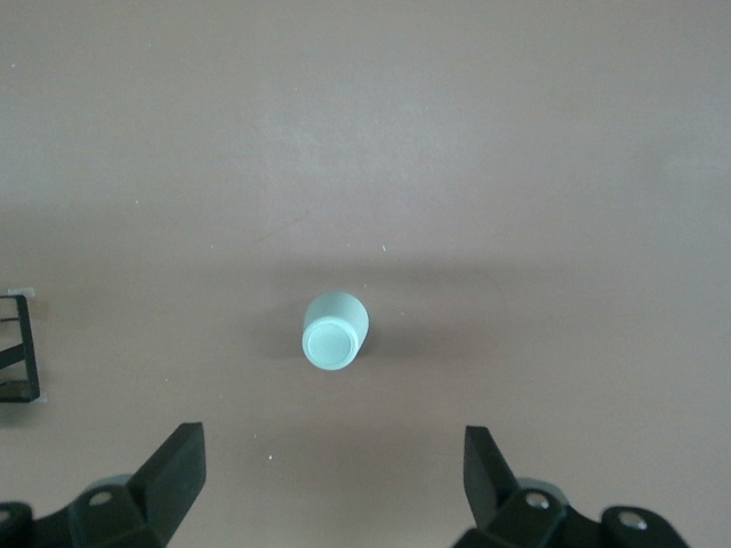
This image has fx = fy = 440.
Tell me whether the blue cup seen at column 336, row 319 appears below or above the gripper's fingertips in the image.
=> Above
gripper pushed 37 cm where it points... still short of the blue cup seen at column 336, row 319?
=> No
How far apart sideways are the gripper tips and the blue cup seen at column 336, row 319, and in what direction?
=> 18 mm to the left
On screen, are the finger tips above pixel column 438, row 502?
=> Yes
